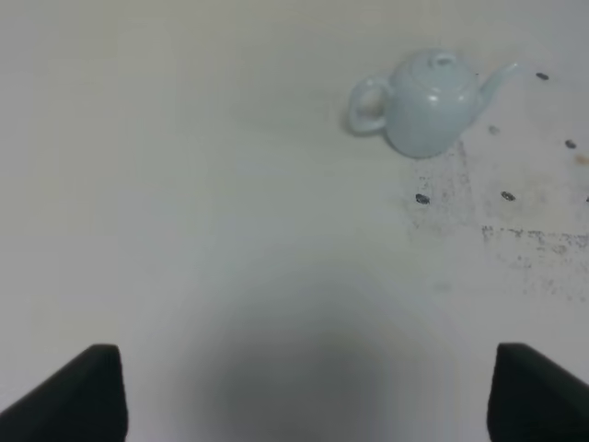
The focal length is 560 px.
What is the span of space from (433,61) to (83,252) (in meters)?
0.286

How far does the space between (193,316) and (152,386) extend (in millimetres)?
50

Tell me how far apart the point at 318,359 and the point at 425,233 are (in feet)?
0.417

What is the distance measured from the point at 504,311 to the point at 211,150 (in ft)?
0.813

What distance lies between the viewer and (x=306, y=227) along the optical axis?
411mm

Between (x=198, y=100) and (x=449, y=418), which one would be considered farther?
(x=198, y=100)

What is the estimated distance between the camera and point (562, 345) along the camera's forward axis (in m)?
0.374

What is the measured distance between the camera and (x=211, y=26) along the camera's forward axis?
52.4 cm

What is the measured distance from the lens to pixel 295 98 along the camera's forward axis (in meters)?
0.482

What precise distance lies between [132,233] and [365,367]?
18.6 cm

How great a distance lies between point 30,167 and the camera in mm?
425

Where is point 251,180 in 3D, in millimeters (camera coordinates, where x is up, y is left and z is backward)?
(30, 34, -432)

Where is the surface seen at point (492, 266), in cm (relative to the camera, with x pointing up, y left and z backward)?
(-3.4, -14.2, -40.4)

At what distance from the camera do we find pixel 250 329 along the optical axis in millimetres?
365

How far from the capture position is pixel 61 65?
48.6cm

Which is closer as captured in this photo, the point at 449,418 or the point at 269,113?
the point at 449,418

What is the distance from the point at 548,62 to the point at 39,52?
460mm

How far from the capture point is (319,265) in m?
0.394

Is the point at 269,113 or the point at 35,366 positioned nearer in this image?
the point at 35,366

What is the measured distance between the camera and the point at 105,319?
363mm

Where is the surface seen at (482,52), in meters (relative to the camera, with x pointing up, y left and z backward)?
(0.154, -0.175, -0.526)
